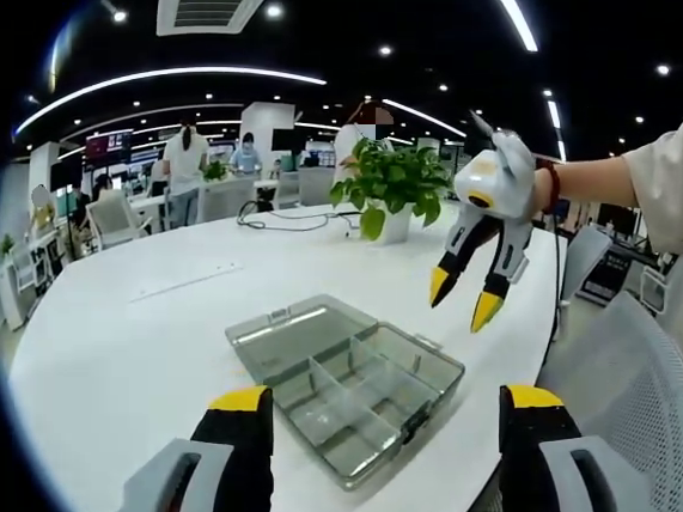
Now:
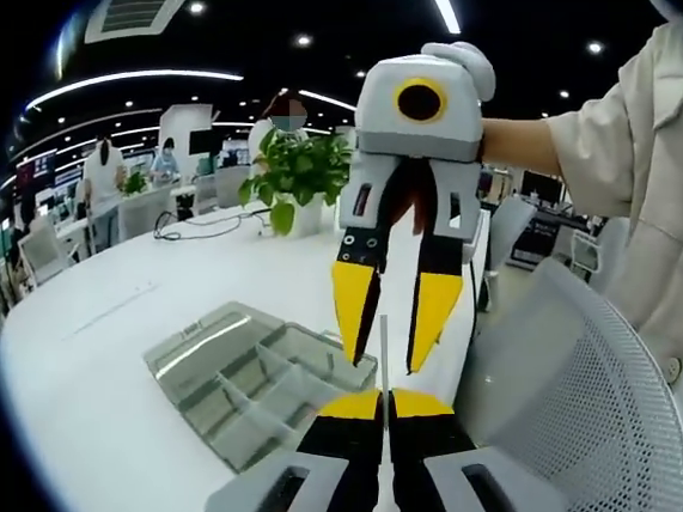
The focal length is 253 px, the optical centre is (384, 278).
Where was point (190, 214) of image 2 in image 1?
[270, 207]
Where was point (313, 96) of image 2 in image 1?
[397, 106]
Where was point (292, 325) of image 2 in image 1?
[385, 325]
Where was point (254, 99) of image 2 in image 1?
[336, 104]
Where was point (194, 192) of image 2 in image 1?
[276, 186]
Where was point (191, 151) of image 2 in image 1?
[274, 147]
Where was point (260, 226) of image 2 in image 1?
[347, 227]
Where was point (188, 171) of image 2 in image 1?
[269, 166]
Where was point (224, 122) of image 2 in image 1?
[306, 123]
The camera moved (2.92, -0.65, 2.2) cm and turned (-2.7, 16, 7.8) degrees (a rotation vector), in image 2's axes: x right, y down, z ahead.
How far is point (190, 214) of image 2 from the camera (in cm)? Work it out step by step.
Same point in image 1: (270, 207)
Lens distortion: too large to triangulate
Depth ≈ 212.2 cm
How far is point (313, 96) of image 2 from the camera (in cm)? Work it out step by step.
Same point in image 1: (397, 106)
Lens distortion: too large to triangulate
Depth ≈ 425.9 cm
